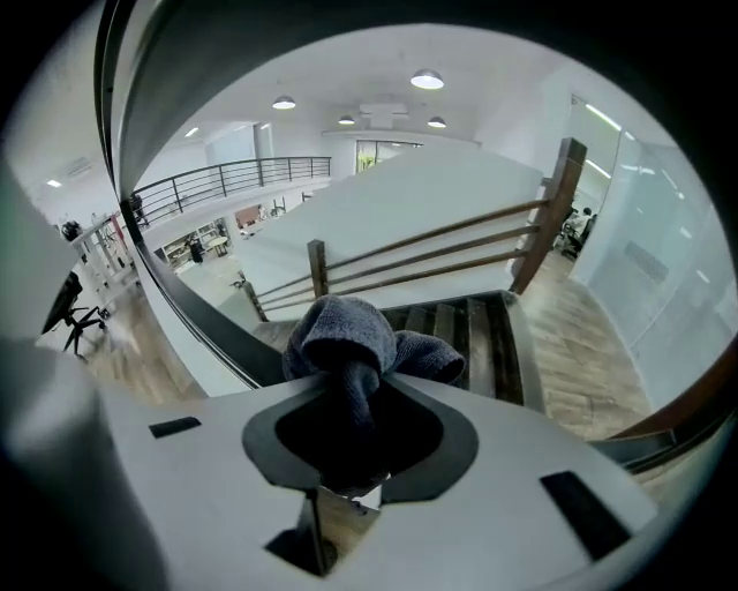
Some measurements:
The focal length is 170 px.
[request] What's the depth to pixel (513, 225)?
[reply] 102.0 centimeters
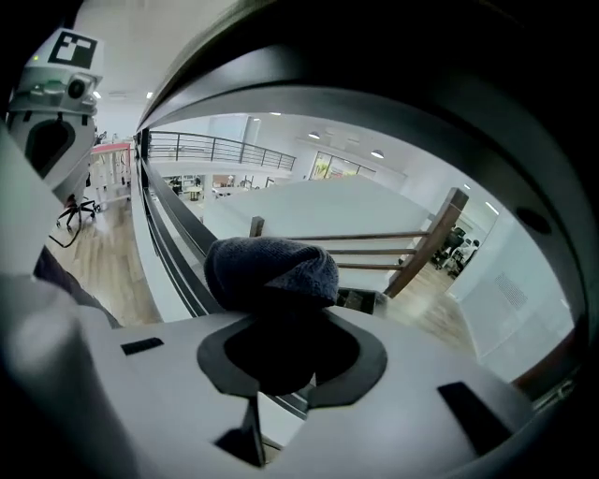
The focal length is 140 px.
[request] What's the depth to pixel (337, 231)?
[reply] 155.6 centimeters
